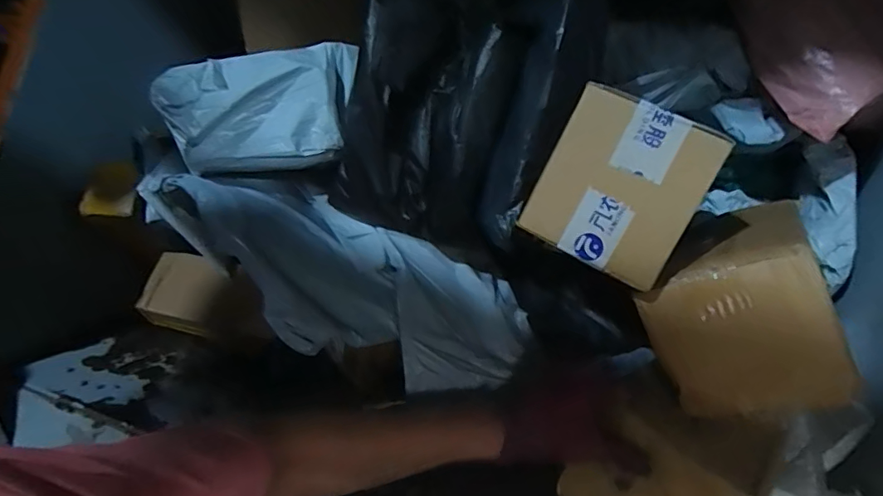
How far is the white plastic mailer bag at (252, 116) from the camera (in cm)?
56.6
